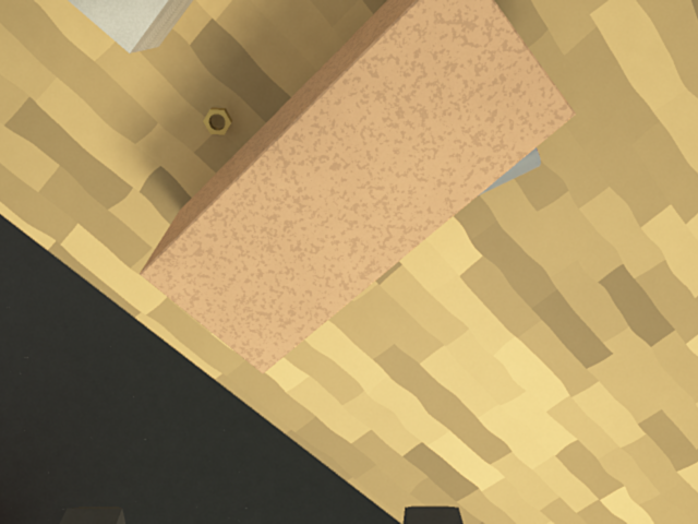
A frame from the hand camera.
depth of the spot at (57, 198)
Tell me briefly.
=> The spot at (57, 198) is at a depth of 29.8 centimeters.
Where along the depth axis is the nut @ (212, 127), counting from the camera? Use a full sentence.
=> In this image, the depth of the nut @ (212, 127) is roughly 28.4 centimeters.
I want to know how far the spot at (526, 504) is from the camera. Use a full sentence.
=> The range from the camera to the spot at (526, 504) is 42.9 centimeters.
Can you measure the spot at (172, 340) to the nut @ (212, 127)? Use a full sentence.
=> The distance from the spot at (172, 340) to the nut @ (212, 127) is 14.2 centimeters.
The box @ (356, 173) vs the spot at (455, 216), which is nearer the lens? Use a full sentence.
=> When the box @ (356, 173) and the spot at (455, 216) are compared by distance to the camera, the closer is the box @ (356, 173).
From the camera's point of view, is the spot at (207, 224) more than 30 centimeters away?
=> No.
